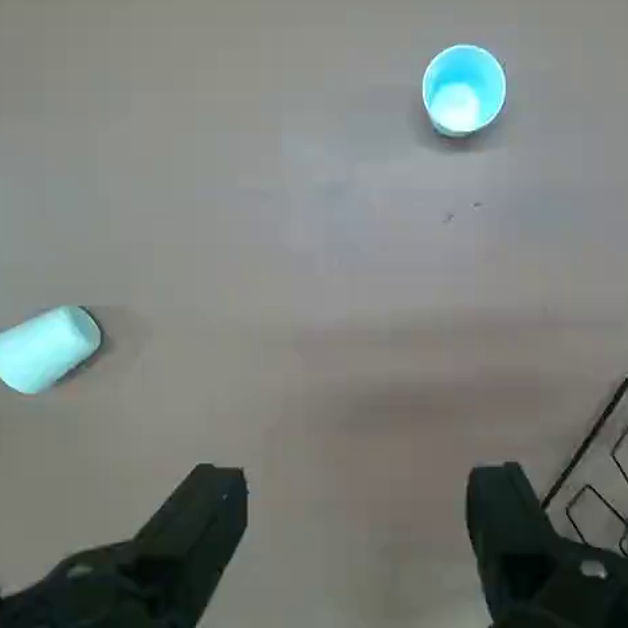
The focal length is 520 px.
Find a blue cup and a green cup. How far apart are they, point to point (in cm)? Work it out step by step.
Blue cup: pixel (462, 89), depth: about 53.5 cm
Green cup: pixel (42, 348), depth: about 53.4 cm
Offset in the image plane: about 51.2 cm
Depth offset = 53.5 - 53.4 = 0.1 cm
Straight-line distance = sqrt(offset in the image plane^2 + depth offset^2) = sqrt(51.2^2 + 0.1^2) = 51.2 cm
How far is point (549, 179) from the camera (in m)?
0.56
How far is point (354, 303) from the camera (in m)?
0.58
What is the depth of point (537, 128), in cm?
55.3
